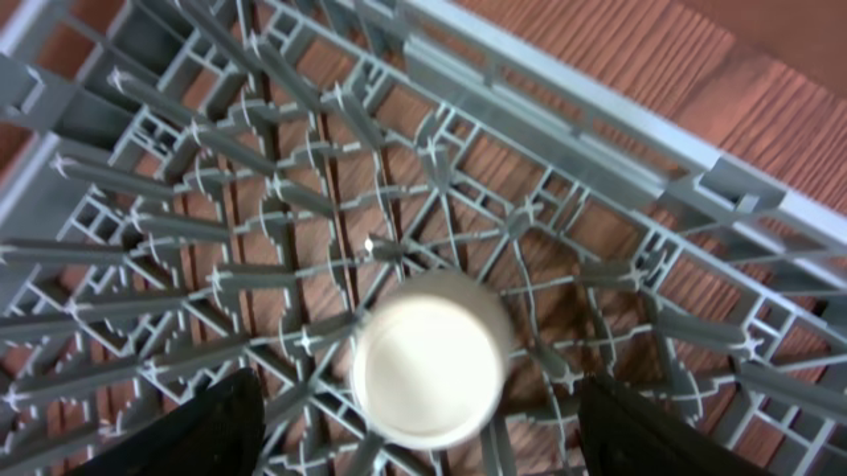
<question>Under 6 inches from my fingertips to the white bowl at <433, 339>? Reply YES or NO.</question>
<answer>YES</answer>
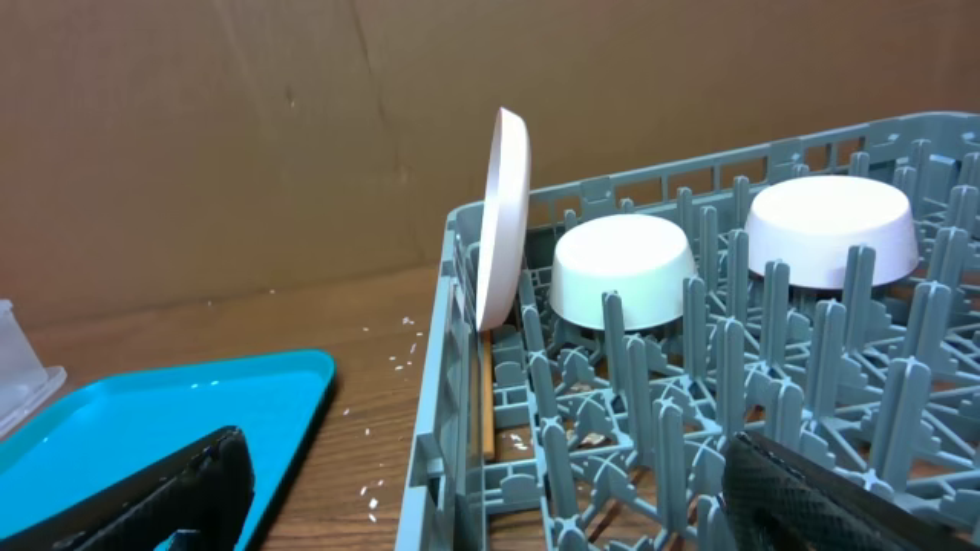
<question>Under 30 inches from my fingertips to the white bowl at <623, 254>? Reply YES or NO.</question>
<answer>YES</answer>
